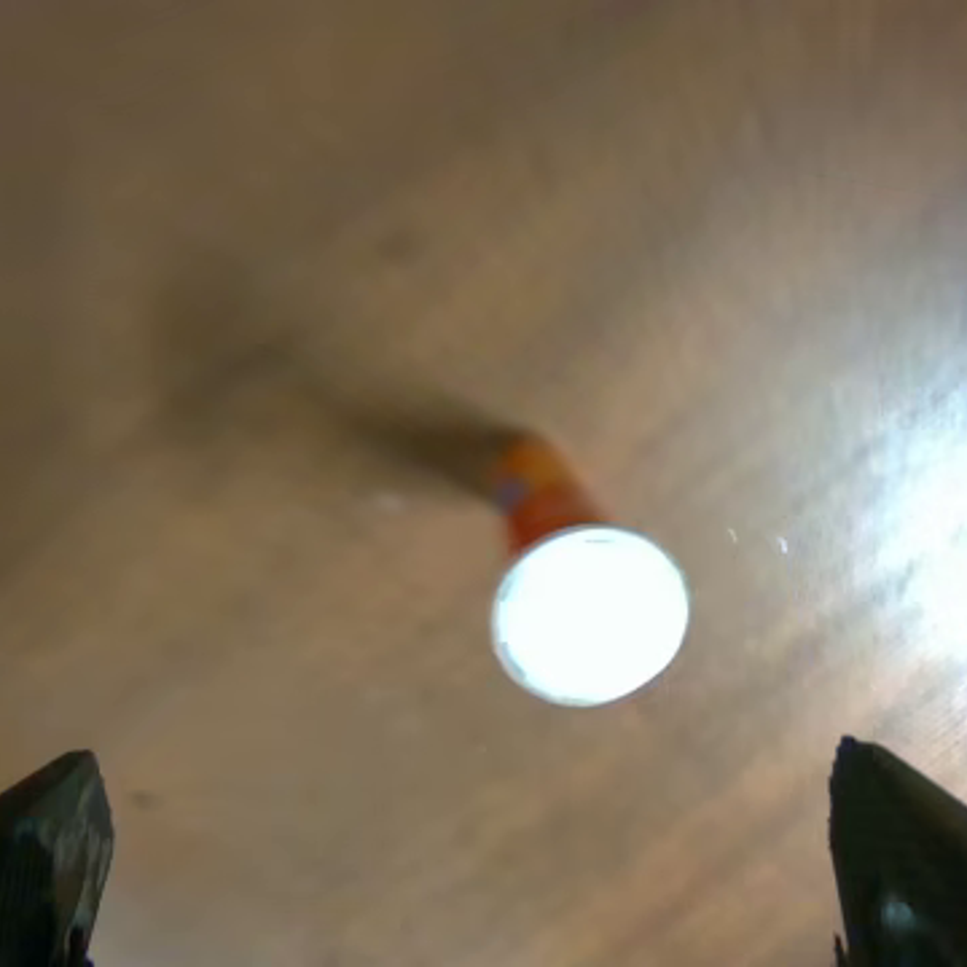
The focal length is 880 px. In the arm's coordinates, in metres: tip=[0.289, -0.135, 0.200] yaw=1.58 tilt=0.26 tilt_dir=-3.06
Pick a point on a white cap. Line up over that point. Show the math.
White cap: at (589, 613)
Where the gripper would land: (449, 477)
Gap right in the image: about 0.027 m
Gap up in the image: about -0.001 m
Image right, in the arm's axes = (cos(yaw), sin(yaw)) = (cos(1.58), sin(1.58)) = (-0.009, 1.000)
Image up, in the arm's axes = (-sin(yaw), cos(yaw)) = (-1.000, -0.009)
Move = gap right * image right + gap up * image up = 0.027 * (-0.009, 1.000) + (-0.001) * (-1.000, -0.009) = (0.001, 0.027) m
Target = tip + move = (0.289, -0.135) + (0.001, 0.027) = (0.290, -0.108) m
Distance to move = sqrt(0.001^2 + 0.027^2) = 0.027 m
Already lined up (within 0.02 m)? 0.027 >= 0.02, so no
